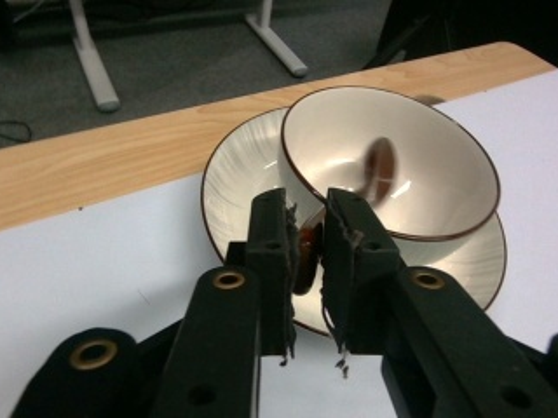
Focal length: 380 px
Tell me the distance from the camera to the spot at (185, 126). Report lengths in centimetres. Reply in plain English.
32.5 cm from the camera.

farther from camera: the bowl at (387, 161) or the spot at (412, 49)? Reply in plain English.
The spot at (412, 49), I'd say.

